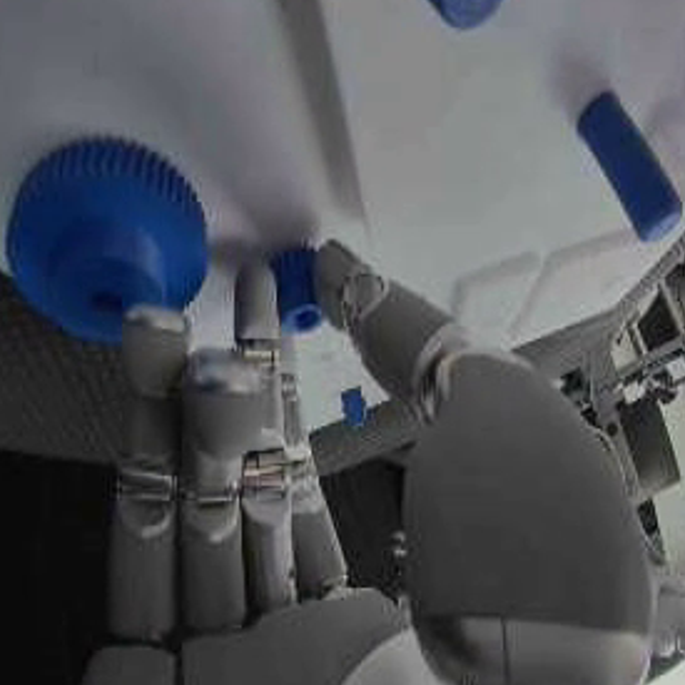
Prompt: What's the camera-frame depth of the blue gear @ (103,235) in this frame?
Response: 2.8 inches

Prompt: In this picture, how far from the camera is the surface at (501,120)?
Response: 3.3 inches

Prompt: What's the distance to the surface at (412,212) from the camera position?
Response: 4.3 inches

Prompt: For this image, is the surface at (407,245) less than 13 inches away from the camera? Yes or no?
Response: yes

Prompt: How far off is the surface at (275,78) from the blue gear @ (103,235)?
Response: 2.0 inches

